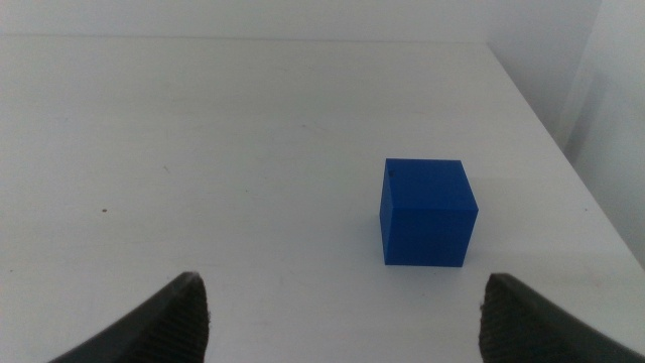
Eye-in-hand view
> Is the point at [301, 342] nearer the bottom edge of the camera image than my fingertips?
yes
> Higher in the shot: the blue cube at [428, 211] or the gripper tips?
the blue cube at [428, 211]
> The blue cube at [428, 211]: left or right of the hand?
right
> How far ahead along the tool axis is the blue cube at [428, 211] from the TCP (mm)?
about 148 mm
